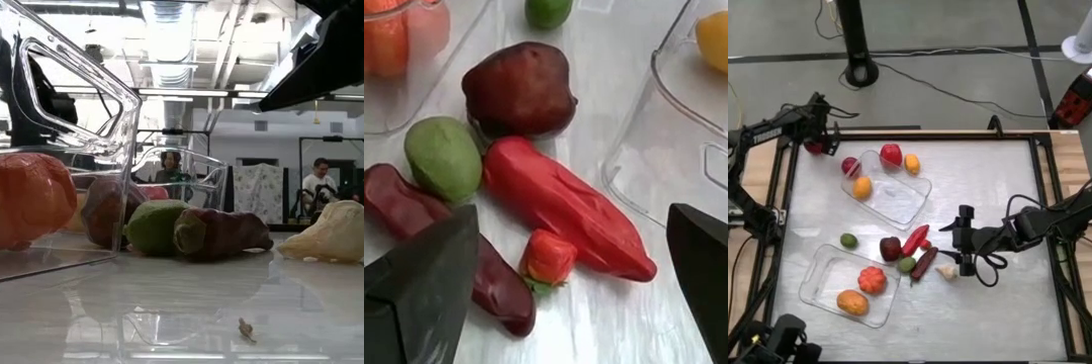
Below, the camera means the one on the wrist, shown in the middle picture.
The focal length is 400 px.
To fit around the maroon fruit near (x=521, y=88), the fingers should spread 2.7 inches.
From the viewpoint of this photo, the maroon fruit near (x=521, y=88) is 9.7 inches away.
